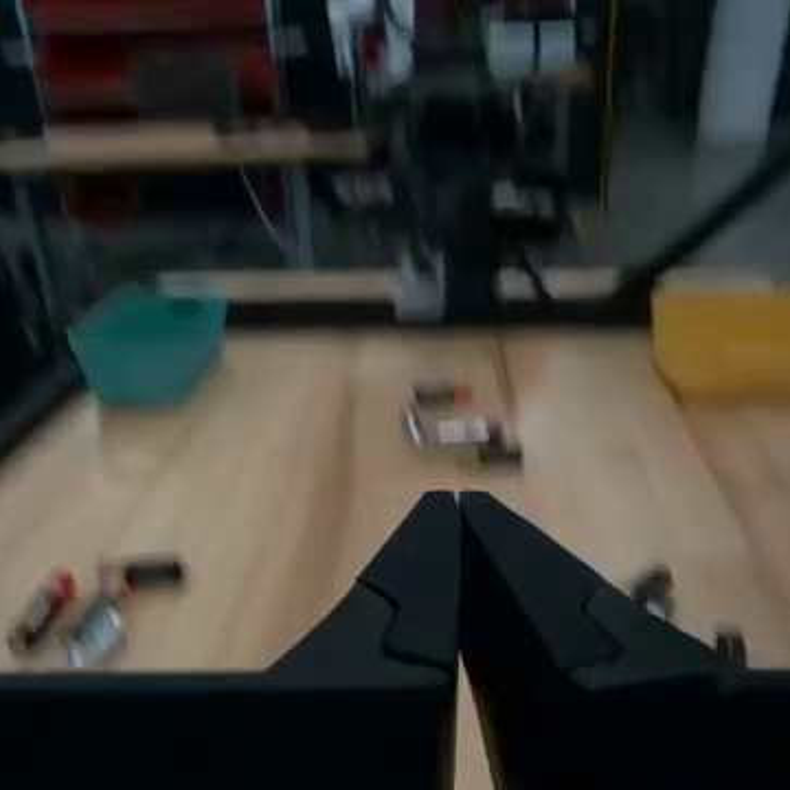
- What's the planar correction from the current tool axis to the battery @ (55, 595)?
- Shift 19.5 cm left and 17.9 cm down.
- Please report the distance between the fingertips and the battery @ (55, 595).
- The battery @ (55, 595) is 35.4 cm away.
